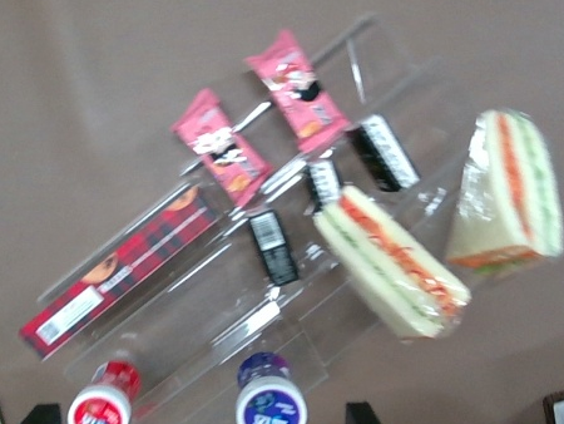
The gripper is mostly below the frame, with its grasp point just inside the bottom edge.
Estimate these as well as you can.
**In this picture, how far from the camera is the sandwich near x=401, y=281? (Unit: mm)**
around 374 mm

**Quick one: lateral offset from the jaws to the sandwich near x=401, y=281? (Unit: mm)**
right by 135 mm

